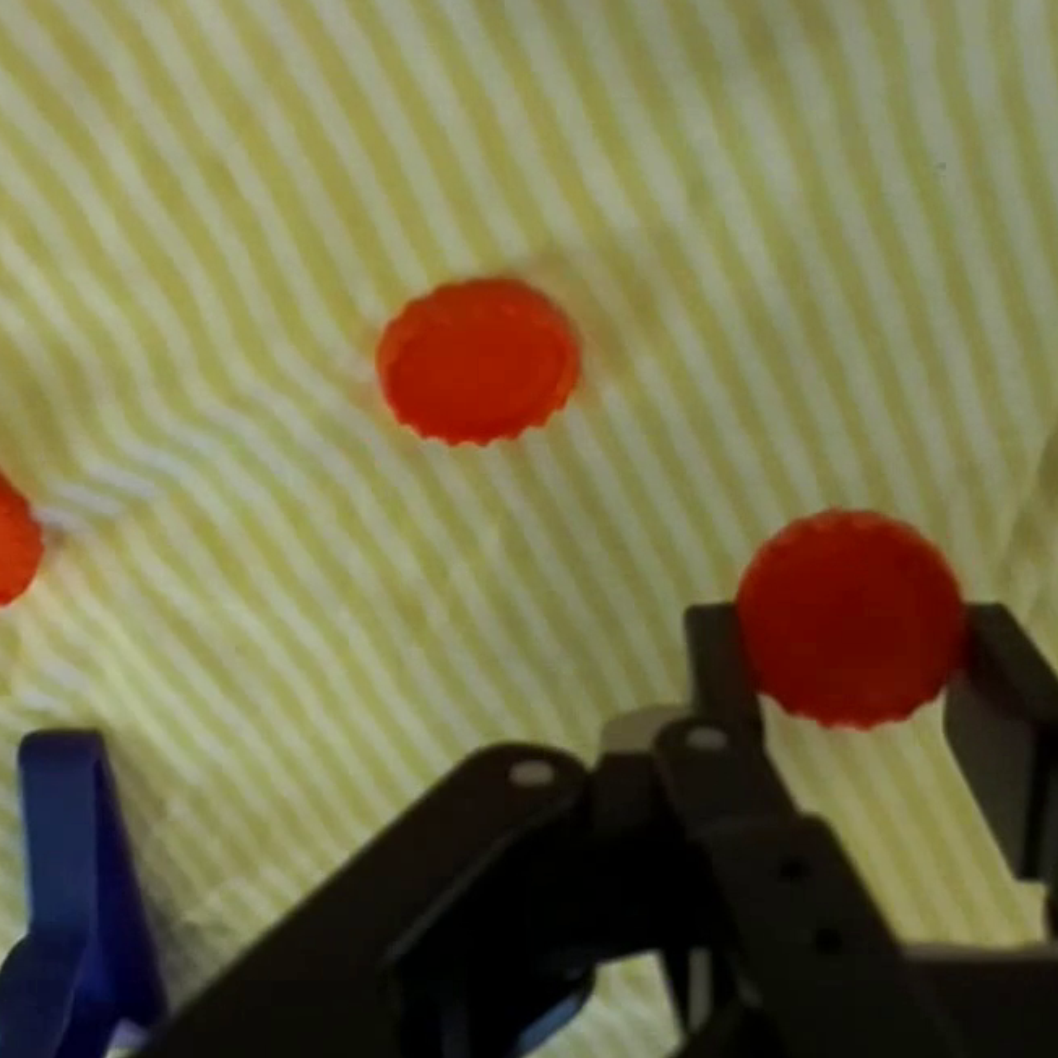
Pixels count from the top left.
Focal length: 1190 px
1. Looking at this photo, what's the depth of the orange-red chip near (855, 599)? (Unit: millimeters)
151 millimeters or so.
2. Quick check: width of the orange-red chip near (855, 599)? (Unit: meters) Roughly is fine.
Close to 0.03 meters.
